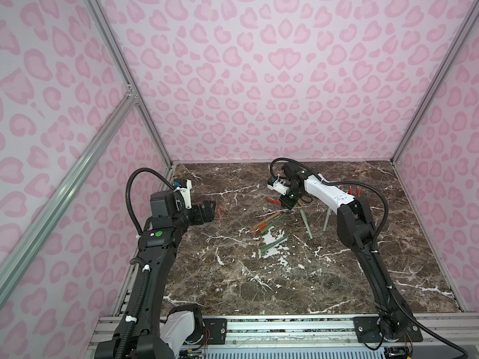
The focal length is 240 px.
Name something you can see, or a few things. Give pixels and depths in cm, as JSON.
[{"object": "red pen in cluster", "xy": [257, 231], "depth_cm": 97.2}, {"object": "green pen front", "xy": [287, 235], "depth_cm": 96.0}, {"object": "green pen in cluster", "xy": [272, 223], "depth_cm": 99.5}, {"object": "brown pen in cluster", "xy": [279, 213], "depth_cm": 102.3}, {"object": "green pen", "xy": [303, 213], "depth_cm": 102.5}]
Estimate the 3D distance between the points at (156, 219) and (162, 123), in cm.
65.6
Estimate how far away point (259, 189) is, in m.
1.122
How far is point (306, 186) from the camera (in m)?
0.793
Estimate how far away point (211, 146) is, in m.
1.196
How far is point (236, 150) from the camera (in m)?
1.223
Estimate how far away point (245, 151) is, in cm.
123.2
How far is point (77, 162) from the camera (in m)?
0.687
